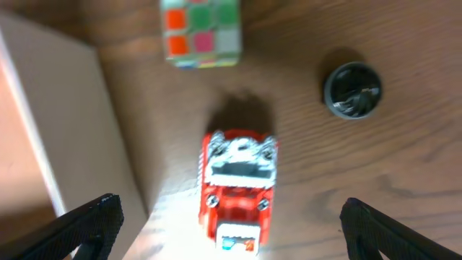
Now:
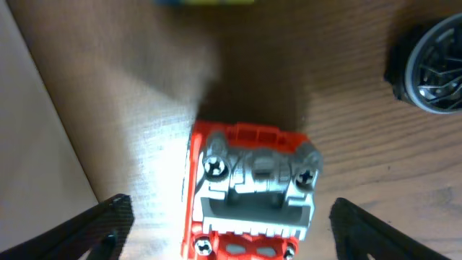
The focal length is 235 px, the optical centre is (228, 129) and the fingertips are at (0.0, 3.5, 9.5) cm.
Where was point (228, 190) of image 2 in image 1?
[223, 163]
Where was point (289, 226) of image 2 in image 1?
[259, 181]
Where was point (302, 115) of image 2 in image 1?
[272, 128]
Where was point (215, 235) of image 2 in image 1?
[218, 190]
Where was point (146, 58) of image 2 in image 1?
[175, 99]
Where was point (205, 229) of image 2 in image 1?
[212, 188]
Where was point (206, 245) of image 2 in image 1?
[213, 200]
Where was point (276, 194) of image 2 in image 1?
[252, 165]
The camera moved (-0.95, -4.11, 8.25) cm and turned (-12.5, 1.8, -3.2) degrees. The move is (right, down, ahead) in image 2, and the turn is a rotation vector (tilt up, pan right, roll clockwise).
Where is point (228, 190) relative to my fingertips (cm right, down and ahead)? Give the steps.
In image 1: (223, 163)
Lens distortion: small
Corrected for the turn = (223, 163) rotated by (12.5, -1.8, 3.2) degrees = (215, 111)
Shift in y = 111 - 190 = -79 px
Pixels from centre = 111 - 129 = -18 px
Depth = (focal length * move down - pixels from centre * move ahead) / shift = (235 * (-4.11) - (-18) * 8.25) / (-79) = (-965.85 - (-148.5)) / (-79) = -817.35 / (-79) = 10.3 cm
Right of the camera = (x - centre x) * depth / focal length = (228 - 228) * 10.3 / 235 = 0.0 cm
Down from the camera = (y - centre y) * depth / focal length = (190 - 129) * 10.3 / 235 = 2.7 cm
Offset = (right, down, depth) - fingertips = (0.0, 2.7, 10.3) - (0.0, 3.5, 9.5) = (0.0, -0.8, 0.8) cm
Would closing now pinch that exact spot? maybe
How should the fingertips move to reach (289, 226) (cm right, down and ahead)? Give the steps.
In image 1: (259, 181)
Lens distortion: small
Corrected for the turn = (259, 181) rotated by (12.5, -1.8, 3.2) degrees = (249, 130)
Shift in y = 130 - 226 = -96 px
Pixels from centre = 130 - 129 = 1 px
Depth = (focal length * move down - pixels from centre * move ahead) / shift = (235 * (-4.11) - 1 * 8.25) / (-96) = (-965.85 - 8.25) / (-96) = -974.1 / (-96) = 10.1 cm
Right of the camera = (x - centre x) * depth / focal length = (289 - 228) * 10.1 / 235 = 2.6 cm
Down from the camera = (y - centre y) * depth / focal length = (226 - 129) * 10.1 / 235 = 4.2 cm
Offset = (right, down, depth) - fingertips = (2.6, 4.2, 10.1) - (0.0, 3.5, 9.5) = (2.6, 0.7, 0.6) cm
Would closing now pinch that exact spot? maybe
